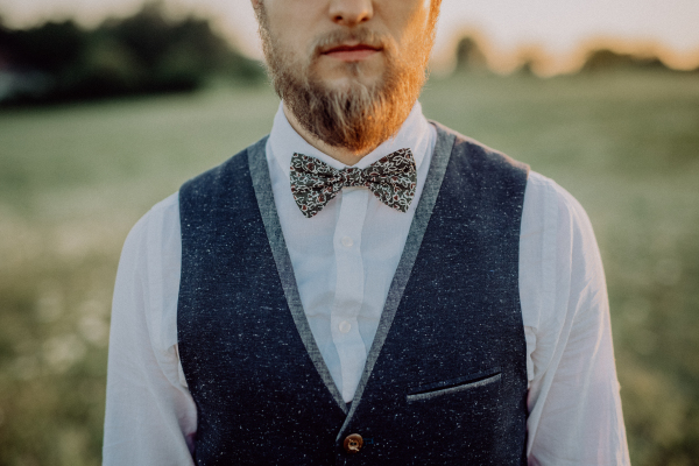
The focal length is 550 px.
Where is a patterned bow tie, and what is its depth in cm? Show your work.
Location: (372, 177)
Edge pixels: (291, 184), (416, 177)
Apparent size = sqrt((416 - 291)**2 + (184 - 177)**2) = 125 px
Actual size ~ 12.2 cm
Distance = focal length * actual size / apparent size = 550 * 12.2 / 125 = 53.7 cm
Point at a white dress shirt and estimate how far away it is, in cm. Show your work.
Location: (355, 304)
Edge pixels: (113, 309), (607, 309)
Apparent size = 607 - 113 = 494 px
Actual size ~ 47.1 cm
Distance = focal length * actual size / apparent size = 550 * 47.1 / 494 = 52.4 cm
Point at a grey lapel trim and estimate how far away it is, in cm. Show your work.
Location: (408, 258)
Edge pixels: (340, 437), (450, 134)
Apparent size = sqrt((450 - 340)**2 + (437 - 134)**2) = 322 px
Actual size ~ 31.2 cm
Distance = focal length * actual size / apparent size = 550 * 31.2 / 322 = 53.3 cm
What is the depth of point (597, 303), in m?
0.51
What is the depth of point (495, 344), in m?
0.49
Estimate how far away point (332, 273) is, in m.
0.53
